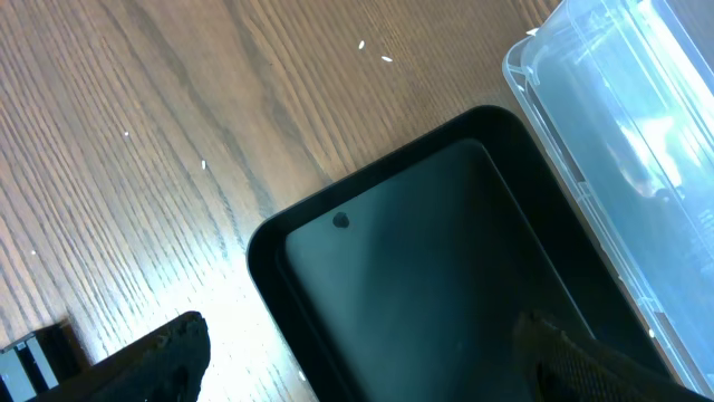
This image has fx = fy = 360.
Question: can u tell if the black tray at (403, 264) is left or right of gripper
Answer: right

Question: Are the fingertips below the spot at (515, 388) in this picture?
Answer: no

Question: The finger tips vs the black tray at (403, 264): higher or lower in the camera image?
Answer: lower

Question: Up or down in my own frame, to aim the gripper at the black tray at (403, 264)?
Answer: down

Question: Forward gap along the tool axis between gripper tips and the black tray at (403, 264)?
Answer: around 13.7 cm

